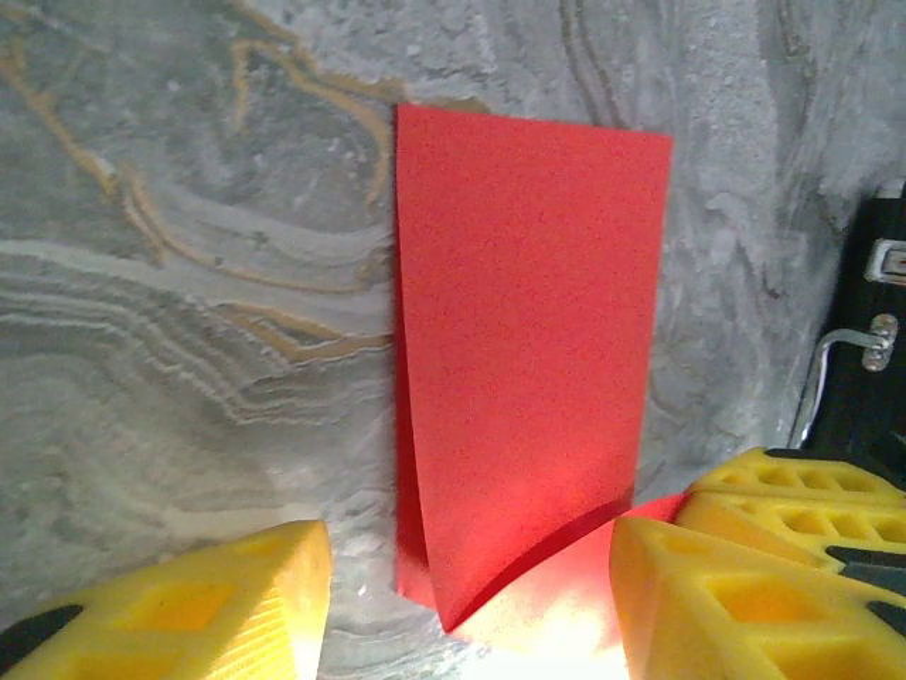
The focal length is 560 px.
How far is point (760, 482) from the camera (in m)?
0.177
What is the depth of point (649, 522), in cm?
8.6
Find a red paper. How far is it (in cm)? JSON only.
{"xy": [530, 220], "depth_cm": 12.4}
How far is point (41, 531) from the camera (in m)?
0.070
